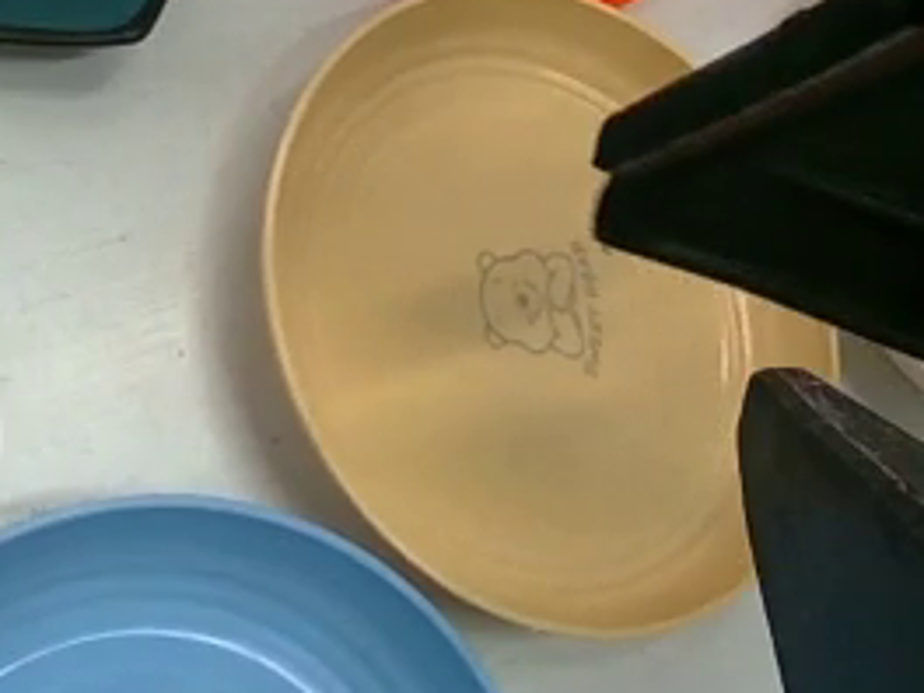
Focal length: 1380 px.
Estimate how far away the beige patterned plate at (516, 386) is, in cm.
39.6
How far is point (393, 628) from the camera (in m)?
0.347
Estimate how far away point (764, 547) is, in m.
0.140
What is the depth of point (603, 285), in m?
0.433
